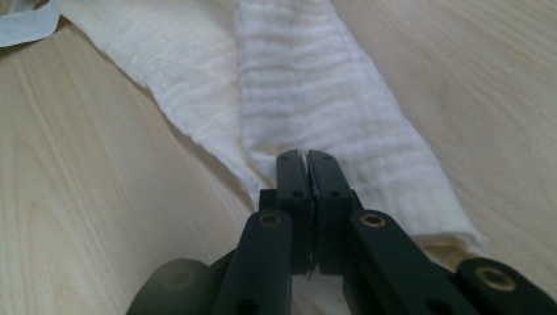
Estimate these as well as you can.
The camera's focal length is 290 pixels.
The point at [202, 124] is at a depth of 11.9 cm.
As far as I can tell, the cloth @ [315, 84] is 12.1 cm from the camera.
The depth of the point at [209, 138] exceeds that of the point at [415, 222] by 3.0 cm.
Comparing the point at [382, 117] with the point at [250, 71], the nearer to the camera is the point at [382, 117].
The camera depth at the point at [20, 176] is 13.7 cm.
